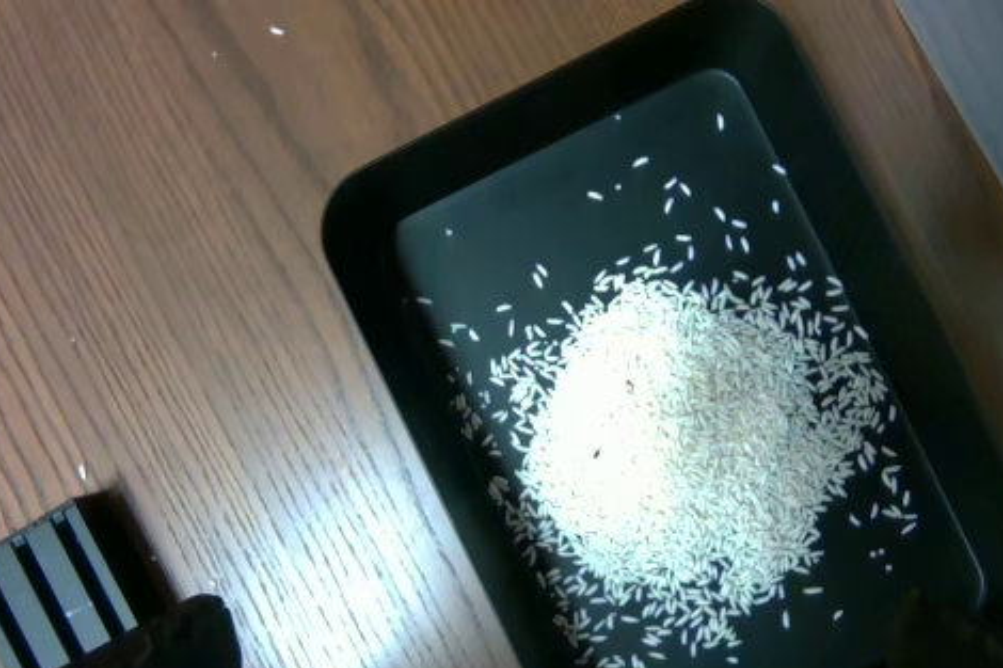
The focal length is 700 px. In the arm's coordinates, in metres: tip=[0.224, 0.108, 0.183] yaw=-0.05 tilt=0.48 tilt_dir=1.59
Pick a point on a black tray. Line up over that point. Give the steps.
Black tray: at (464, 210)
Where the gripper would land: (572, 477)
Error right in the image ~ -0.046 m
Error up in the image ~ 0.110 m
Image right, in the arm's axes = (cos(yaw), sin(yaw)) = (cos(-0.05), sin(-0.05)) = (0.999, -0.050)
Image up, in the arm's axes = (-sin(yaw), cos(yaw)) = (0.050, 0.999)
Move = error right * image right + error up * image up = -0.046 * (0.999, -0.050) + 0.110 * (0.050, 0.999) = (-0.040, 0.112) m
Goal = tip + move = (0.224, 0.108) + (-0.040, 0.112) = (0.184, 0.220) m
Length of the move = sqrt((-0.040)**2 + 0.112**2) = 0.119 m
Lined up to begin with (within 0.02 m)? 0.119 >= 0.02, so no
